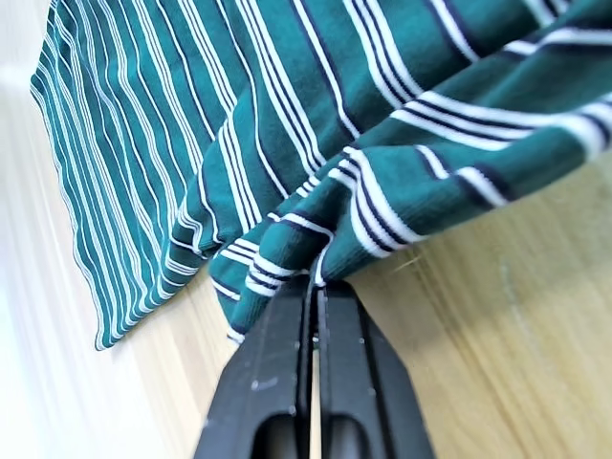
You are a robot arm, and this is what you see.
Operator: I wonder if the spot at pixel (330, 153) is further away from the camera than the spot at pixel (363, 347). Answer yes or no.
Robot: Yes.
Operator: Taking depth into account, what's the distance between the spot at pixel (525, 187) and the spot at pixel (307, 207) in meters?
Robot: Roughly 0.055 m.
Operator: From the camera's viewpoint, is the spot at pixel (525, 187) closer in than the spot at pixel (489, 289)? Answer yes or no.
Robot: Yes.
Operator: From the camera's point of view, is the spot at pixel (516, 128) or the spot at pixel (229, 137) farther away?
Robot: The spot at pixel (229, 137).
Operator: Determine whether the spot at pixel (307, 207) is located at a distance greater than 0.053 m from the camera. Answer yes or no.
Robot: Yes.
Operator: Based on this photo, what's the distance between the spot at pixel (489, 289) and the spot at pixel (229, 137) in meters?
Robot: Roughly 0.117 m.
